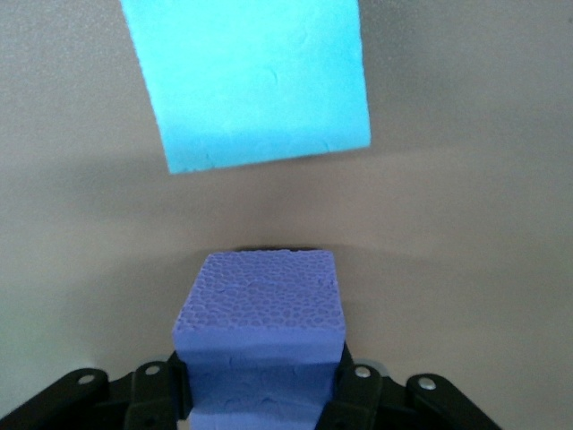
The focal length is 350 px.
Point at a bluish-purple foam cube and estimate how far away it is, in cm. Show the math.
Pixel: (260, 331)
Opposite edges: (174, 339), (344, 339)
Size in the image = 344 - 174 = 170 px
True size ≈ 5.8 cm
Distance = focal length × true size / size in the image = 350 × 5.8 / 170 = 11.9 cm
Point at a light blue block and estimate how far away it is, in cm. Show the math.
Pixel: (255, 81)
Opposite edges: (147, 86), (361, 66)
Size in the image = √((361 - 147)² + (86 - 66)²) = 215 px
True size ≈ 6.1 cm
Distance = focal length × true size / size in the image = 350 × 6.1 / 215 = 9.9 cm
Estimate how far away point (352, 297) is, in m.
0.186
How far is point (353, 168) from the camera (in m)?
0.160
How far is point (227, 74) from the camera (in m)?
0.098
